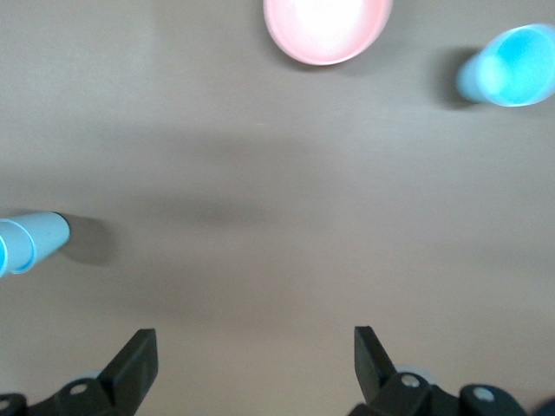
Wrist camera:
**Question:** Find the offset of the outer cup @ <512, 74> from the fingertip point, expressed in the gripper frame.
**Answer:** Roughly 28.6 cm to the right, 19.1 cm up and 24.7 cm forward.

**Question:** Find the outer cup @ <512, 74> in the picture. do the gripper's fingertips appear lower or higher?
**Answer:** The gripper's fingertips are lower in the picture.

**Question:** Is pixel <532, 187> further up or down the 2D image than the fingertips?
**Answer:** Pixel <532, 187> is further up in the 2D image.

